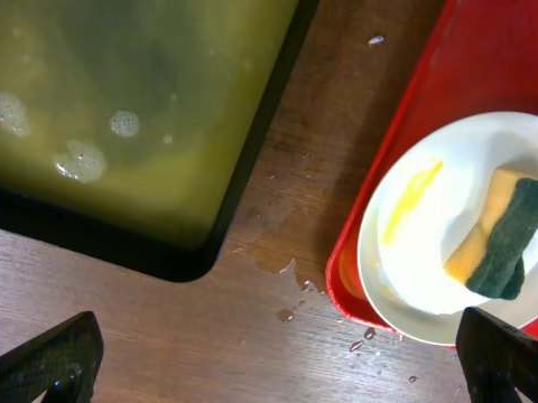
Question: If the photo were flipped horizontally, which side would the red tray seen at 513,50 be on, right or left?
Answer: left

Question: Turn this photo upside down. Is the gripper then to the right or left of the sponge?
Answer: right

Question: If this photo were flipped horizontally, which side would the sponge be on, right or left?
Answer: left

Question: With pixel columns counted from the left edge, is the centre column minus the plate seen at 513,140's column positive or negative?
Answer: negative

